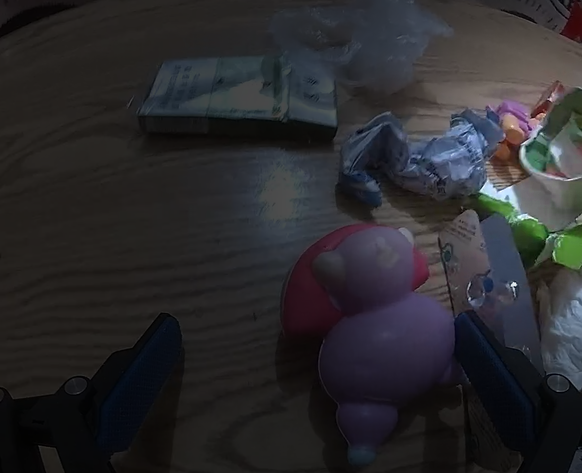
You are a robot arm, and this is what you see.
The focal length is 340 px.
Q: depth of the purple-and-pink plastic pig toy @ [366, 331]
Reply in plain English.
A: Its depth is about 0.097 m.
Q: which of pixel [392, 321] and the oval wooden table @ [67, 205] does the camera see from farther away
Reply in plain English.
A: I'd go with the oval wooden table @ [67, 205].
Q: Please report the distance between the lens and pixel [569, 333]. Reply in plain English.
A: Maybe 0.107 m.
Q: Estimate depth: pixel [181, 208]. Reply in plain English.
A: It's 0.148 m away.
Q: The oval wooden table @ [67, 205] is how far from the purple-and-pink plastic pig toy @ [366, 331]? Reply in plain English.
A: That's roughly 0.151 m.
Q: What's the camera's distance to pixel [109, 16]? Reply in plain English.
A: 0.222 m.
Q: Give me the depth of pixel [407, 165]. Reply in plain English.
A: 0.146 m.
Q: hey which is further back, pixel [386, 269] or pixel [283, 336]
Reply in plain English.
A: That would be pixel [283, 336].
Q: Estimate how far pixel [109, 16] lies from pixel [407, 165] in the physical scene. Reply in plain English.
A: That's roughly 0.285 m.
